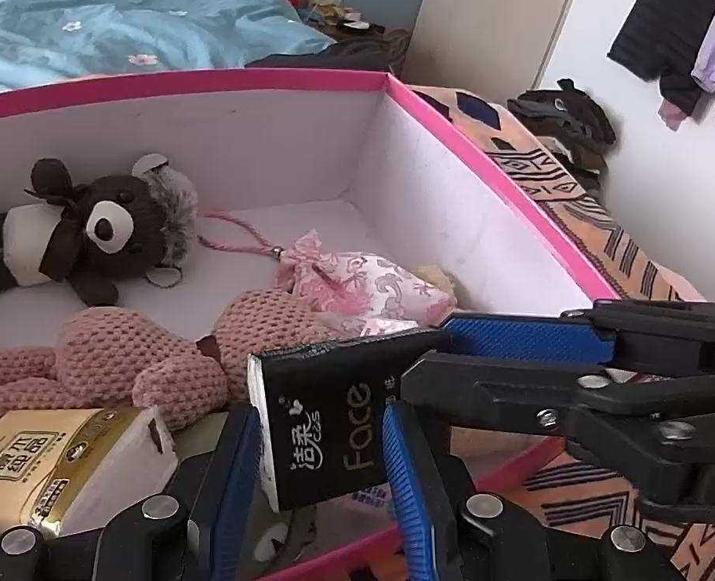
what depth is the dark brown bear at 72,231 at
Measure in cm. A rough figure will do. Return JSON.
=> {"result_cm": 21}
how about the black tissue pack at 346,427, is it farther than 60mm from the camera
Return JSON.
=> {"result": true}
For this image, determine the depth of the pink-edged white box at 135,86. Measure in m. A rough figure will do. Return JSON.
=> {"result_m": 0.22}
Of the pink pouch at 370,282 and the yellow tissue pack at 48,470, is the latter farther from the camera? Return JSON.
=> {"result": false}
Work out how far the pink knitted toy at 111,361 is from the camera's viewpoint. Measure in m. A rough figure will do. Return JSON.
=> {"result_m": 0.15}
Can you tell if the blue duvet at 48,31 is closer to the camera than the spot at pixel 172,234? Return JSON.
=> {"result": false}
